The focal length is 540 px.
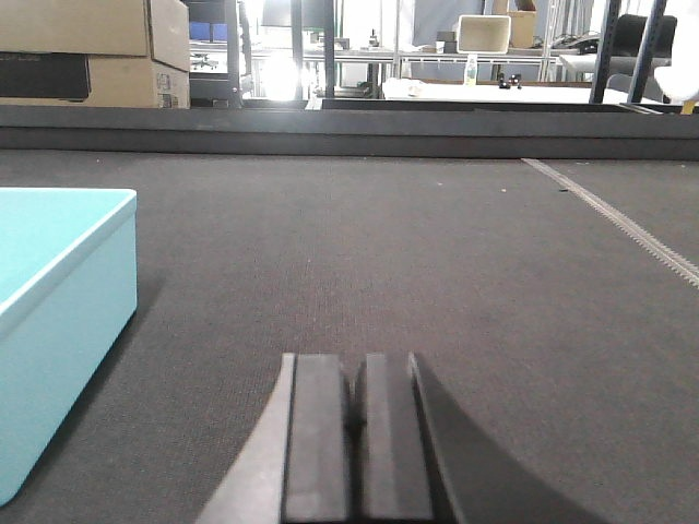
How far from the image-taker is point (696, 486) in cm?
28.8

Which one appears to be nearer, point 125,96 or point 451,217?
point 451,217

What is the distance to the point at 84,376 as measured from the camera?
1.145ft

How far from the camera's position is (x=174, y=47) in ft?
3.339

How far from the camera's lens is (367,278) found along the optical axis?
0.506m

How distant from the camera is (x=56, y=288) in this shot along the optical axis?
0.987ft

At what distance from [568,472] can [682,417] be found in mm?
98

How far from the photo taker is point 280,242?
0.587m

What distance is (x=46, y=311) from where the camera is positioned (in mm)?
291

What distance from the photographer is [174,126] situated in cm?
91.0

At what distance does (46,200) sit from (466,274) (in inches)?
14.35

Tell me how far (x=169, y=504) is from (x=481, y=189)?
0.630 m

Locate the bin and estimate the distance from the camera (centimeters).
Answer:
[55,317], 30.2 centimeters

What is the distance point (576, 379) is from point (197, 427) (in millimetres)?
251

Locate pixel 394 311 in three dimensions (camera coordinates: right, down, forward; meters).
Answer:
(0.038, 0.056, 0.450)

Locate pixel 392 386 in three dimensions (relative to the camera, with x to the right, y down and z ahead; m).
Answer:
(0.008, 0.027, 0.101)

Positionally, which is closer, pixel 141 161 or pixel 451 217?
pixel 451 217

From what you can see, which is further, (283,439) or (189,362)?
(189,362)
